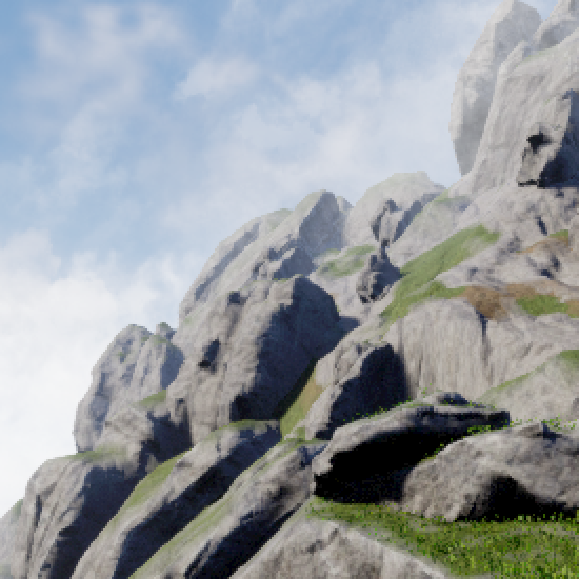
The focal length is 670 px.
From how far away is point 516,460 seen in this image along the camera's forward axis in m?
29.8

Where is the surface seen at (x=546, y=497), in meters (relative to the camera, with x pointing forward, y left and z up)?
(29.28, -10.77, -9.08)

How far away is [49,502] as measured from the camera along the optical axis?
64.8 meters

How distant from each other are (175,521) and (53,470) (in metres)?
15.8

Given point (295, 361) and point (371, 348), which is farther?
point (295, 361)

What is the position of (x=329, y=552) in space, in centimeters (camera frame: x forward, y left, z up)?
(2876, -177, -1174)

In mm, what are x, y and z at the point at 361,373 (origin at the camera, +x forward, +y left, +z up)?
(57634, -5792, -7519)

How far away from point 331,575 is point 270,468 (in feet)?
62.5

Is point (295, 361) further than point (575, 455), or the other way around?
point (295, 361)

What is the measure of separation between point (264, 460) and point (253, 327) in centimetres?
2854

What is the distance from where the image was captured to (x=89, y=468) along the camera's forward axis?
66.3 m

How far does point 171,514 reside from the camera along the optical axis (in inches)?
2404

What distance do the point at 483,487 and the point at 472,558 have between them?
596 cm

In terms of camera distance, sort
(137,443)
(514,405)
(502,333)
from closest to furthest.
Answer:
(514,405), (502,333), (137,443)

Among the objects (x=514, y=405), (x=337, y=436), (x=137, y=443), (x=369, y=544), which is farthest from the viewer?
(x=137, y=443)

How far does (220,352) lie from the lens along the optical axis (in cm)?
7892

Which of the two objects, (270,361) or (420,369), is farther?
(270,361)

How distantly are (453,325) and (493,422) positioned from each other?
1008 inches

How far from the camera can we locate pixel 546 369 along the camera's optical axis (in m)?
46.1

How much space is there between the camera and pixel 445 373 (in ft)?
190

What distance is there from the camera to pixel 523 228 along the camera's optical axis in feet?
274

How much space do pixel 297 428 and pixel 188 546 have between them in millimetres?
23271

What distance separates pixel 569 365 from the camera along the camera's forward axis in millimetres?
46263
